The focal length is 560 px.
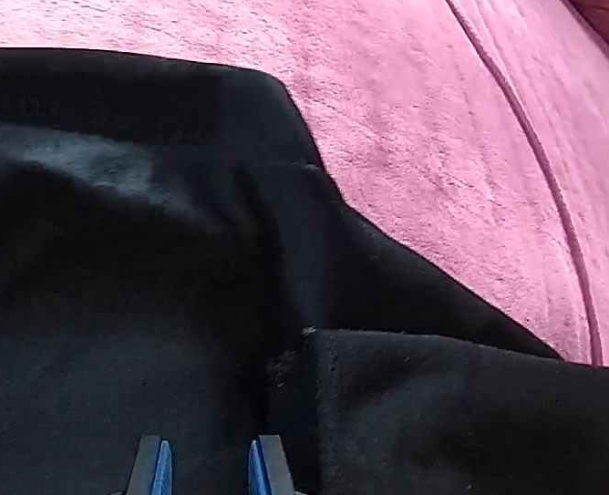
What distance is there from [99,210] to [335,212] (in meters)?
0.08

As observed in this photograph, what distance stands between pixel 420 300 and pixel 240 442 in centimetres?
9.1

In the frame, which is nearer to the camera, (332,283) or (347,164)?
(332,283)

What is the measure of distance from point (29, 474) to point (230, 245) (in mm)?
94

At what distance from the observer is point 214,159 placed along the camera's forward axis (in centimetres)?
18.9

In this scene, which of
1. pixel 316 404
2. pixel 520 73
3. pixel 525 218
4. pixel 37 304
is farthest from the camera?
pixel 520 73

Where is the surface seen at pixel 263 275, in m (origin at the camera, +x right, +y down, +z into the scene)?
(-0.014, 0.009, 0.187)

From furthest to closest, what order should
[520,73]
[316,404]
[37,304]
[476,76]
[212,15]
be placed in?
[520,73]
[476,76]
[212,15]
[316,404]
[37,304]

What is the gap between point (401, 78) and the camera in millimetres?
336

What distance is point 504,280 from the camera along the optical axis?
1.011 feet

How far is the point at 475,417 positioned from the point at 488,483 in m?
0.03

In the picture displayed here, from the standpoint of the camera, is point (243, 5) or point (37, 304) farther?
point (243, 5)

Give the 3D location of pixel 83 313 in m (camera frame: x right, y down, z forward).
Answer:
(-0.064, 0.019, 0.153)

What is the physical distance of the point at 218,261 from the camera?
0.586 ft

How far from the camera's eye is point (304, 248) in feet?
0.63

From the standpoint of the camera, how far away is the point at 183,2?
249 mm

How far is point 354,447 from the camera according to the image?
0.17m

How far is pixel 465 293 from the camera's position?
0.23m

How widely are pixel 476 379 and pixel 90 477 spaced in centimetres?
14.7

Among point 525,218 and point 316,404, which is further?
point 525,218

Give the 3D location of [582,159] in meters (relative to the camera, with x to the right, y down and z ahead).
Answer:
(0.285, -0.093, 0.517)

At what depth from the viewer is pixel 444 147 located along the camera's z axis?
1.080 ft

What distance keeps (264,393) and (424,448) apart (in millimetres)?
63
